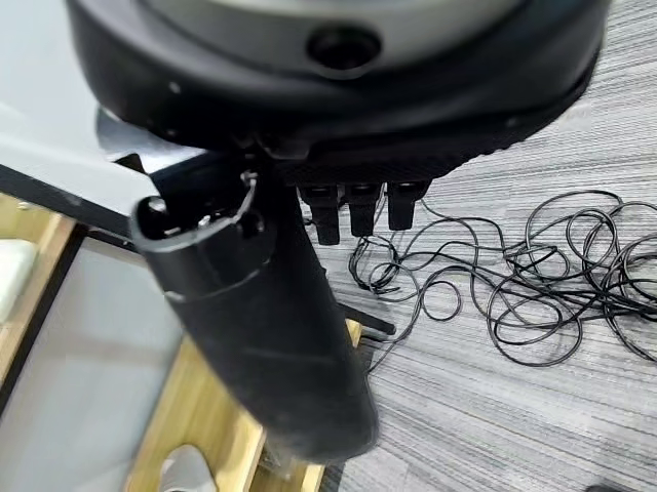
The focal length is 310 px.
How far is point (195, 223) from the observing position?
63 millimetres

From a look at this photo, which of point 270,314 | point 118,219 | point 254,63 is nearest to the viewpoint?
point 254,63

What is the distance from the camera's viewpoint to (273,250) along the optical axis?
6.2cm

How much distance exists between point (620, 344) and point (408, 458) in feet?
1.316

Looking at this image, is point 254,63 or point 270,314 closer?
point 254,63

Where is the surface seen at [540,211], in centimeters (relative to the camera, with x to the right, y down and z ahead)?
(39.7, -8.4, 57.8)

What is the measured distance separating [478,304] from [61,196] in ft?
2.129

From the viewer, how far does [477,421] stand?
532mm

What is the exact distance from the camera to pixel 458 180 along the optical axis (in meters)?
0.726

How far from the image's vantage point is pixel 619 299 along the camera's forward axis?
45.7cm

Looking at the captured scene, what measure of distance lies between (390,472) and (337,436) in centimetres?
64.3

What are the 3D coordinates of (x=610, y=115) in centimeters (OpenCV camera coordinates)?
(51.4, -25.7, 55.7)

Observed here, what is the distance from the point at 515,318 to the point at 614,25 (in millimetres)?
633

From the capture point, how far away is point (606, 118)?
1.837ft

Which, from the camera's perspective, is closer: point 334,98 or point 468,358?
point 334,98

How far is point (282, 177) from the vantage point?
0.216 feet

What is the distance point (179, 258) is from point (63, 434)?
0.670 metres

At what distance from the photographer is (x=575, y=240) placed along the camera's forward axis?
20.58 inches

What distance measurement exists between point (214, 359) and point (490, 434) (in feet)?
1.971

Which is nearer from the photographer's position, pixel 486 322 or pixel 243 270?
pixel 243 270

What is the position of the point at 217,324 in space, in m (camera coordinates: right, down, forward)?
(-0.022, 0.014, 0.062)

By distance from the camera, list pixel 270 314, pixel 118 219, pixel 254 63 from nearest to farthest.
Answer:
pixel 254 63, pixel 270 314, pixel 118 219

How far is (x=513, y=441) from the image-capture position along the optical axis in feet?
1.605
